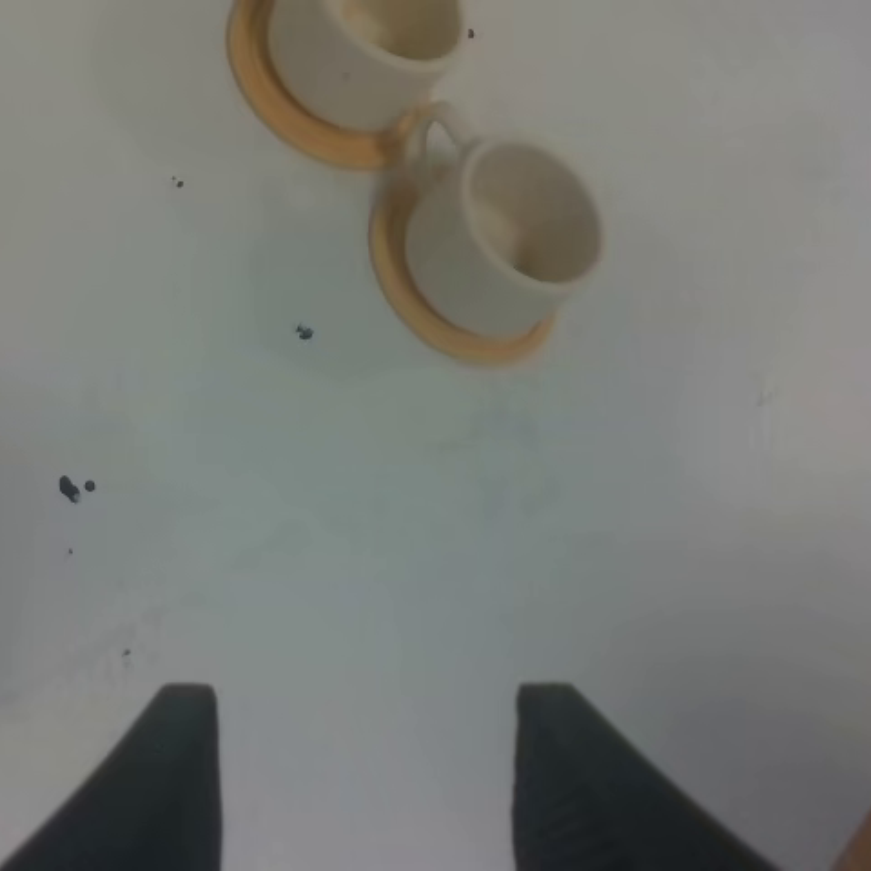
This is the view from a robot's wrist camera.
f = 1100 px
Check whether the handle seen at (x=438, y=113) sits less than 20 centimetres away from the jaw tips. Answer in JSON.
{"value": false}
